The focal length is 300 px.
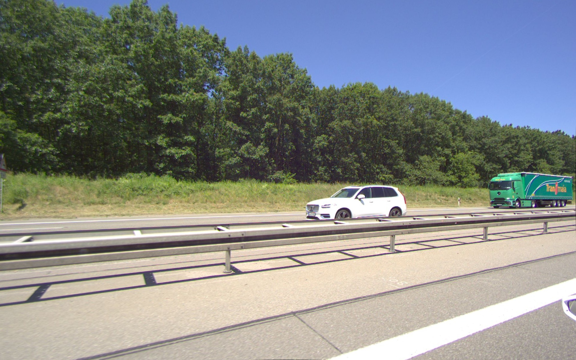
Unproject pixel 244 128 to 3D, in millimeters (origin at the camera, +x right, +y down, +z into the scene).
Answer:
(-6028, -6810, 38934)

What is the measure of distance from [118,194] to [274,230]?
2163cm

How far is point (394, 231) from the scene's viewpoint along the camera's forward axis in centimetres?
653

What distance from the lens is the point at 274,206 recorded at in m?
26.7

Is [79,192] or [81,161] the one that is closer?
[79,192]

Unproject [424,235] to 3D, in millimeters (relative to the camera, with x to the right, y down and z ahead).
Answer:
(4105, 1575, 9037)

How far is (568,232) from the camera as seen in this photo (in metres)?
10.1

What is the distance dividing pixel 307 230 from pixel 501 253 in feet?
15.2

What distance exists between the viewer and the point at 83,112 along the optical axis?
33273mm

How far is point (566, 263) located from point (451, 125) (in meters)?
63.3

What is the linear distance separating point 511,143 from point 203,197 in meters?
77.6

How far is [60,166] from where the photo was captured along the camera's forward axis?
31.0m

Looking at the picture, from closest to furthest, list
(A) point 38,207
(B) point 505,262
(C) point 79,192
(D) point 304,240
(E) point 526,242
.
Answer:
1. (D) point 304,240
2. (B) point 505,262
3. (E) point 526,242
4. (A) point 38,207
5. (C) point 79,192

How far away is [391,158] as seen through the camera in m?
55.7

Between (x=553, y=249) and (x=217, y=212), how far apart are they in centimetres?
1837

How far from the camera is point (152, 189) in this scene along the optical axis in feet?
79.4

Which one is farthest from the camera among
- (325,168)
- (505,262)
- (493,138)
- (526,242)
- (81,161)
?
(493,138)

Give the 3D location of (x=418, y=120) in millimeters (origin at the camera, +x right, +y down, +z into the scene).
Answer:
(25291, -11709, 58237)

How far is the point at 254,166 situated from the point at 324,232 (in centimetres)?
3957

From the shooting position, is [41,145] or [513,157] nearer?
[41,145]

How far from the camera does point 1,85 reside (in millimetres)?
25896

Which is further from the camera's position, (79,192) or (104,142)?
(104,142)

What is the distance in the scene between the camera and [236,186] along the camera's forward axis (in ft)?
93.1
